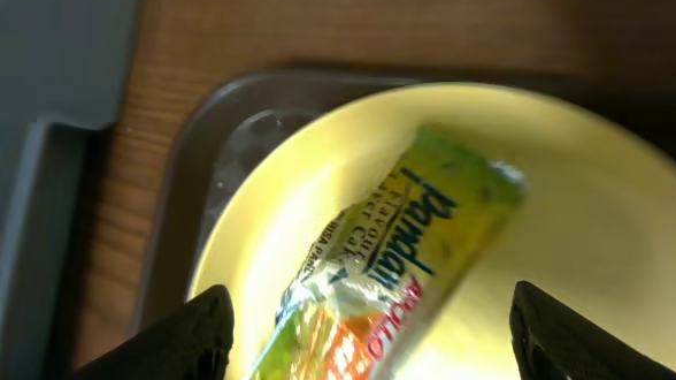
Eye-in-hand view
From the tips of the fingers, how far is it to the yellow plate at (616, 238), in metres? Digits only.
0.086
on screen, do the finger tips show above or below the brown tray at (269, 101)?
below
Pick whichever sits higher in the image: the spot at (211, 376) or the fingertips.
the fingertips
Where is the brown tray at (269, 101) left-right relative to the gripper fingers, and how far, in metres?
0.044 left
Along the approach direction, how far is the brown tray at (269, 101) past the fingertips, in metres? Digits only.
0.097
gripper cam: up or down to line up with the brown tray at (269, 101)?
up
